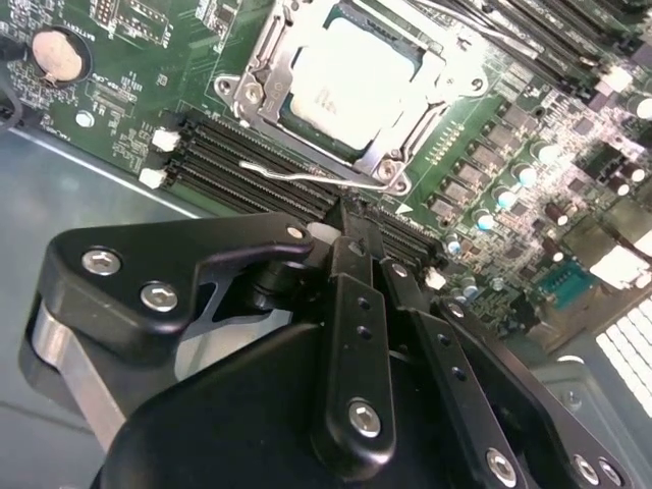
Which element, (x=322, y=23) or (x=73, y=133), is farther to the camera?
(x=73, y=133)

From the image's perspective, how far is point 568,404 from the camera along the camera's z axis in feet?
0.573

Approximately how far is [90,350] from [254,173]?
0.457ft

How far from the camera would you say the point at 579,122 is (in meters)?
0.178

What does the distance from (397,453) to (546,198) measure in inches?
6.86

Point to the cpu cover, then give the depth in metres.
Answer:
(436, 82), 0.168 metres

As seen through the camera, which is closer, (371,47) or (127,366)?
(127,366)

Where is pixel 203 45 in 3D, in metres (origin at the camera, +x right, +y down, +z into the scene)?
(-0.051, -0.083, 0.168)

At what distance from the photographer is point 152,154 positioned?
177 mm

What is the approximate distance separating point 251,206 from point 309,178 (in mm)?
34

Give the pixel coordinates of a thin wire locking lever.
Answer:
[306,176]

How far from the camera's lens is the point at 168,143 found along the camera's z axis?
6.86 inches

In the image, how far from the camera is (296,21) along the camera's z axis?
0.514 ft

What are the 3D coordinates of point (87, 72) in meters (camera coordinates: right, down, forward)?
(-0.104, -0.074, 0.175)

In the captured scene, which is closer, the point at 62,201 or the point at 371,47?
the point at 371,47

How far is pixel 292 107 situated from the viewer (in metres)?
0.173

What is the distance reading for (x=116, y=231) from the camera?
0.259 feet

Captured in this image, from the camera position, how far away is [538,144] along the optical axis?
0.181m
